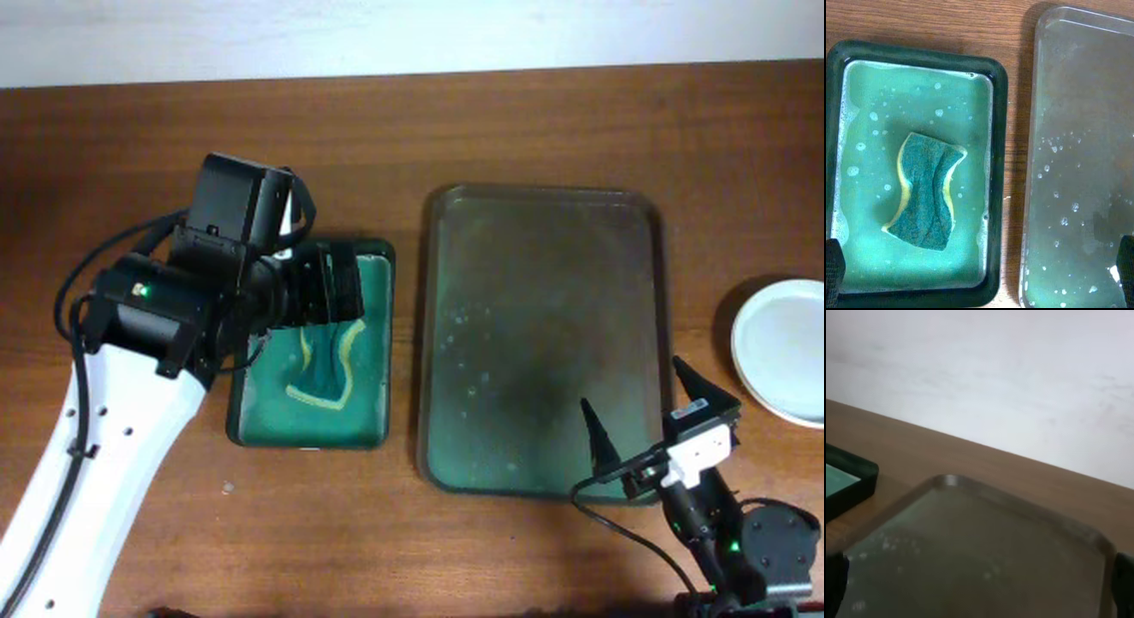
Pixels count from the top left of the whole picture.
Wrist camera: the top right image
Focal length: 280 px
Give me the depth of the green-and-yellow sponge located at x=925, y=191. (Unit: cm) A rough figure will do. I'd say 31 cm.
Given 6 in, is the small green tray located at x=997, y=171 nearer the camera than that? No.
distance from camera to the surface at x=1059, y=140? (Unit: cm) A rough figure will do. I'd say 37 cm.
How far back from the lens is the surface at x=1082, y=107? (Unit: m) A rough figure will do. 0.39 m.
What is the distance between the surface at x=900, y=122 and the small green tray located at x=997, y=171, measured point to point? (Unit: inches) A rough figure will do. 5 in or so.
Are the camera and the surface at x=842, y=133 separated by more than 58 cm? No.
